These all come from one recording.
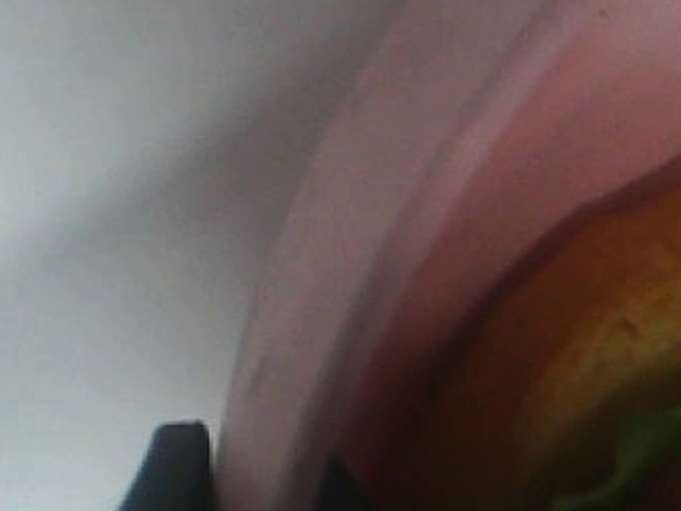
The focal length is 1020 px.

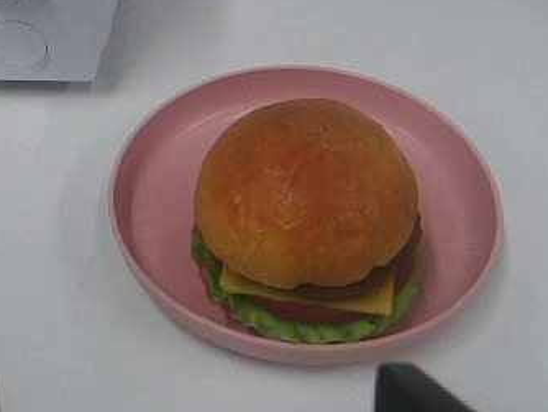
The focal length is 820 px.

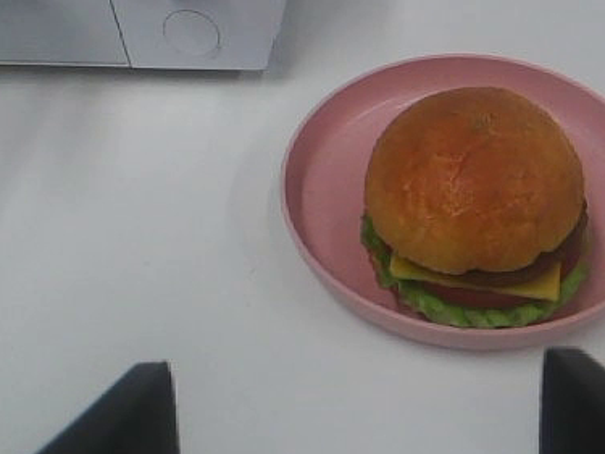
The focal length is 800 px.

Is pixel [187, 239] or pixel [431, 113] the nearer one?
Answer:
pixel [431, 113]
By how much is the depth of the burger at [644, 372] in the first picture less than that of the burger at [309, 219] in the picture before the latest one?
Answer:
23.9 centimeters
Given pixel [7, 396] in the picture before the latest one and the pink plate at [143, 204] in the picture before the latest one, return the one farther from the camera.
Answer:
the pink plate at [143, 204] in the picture before the latest one
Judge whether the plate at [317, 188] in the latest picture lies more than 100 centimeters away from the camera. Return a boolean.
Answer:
false
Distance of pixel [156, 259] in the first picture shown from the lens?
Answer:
15.6 centimeters
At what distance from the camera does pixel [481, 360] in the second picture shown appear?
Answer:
42.0 centimeters
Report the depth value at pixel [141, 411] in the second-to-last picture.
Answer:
38.4 centimeters
